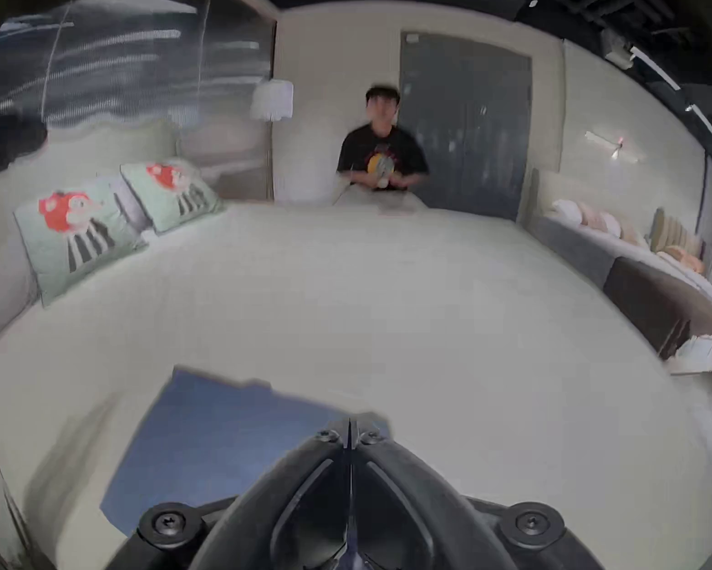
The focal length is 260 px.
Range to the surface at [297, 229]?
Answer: The depth is 79.7 centimetres.
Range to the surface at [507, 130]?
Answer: The depth is 215.2 centimetres.
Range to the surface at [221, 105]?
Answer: The depth is 164.7 centimetres.
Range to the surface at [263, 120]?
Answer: The depth is 231.3 centimetres.
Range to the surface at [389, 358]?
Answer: The depth is 29.9 centimetres.
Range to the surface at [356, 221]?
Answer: The depth is 91.1 centimetres.
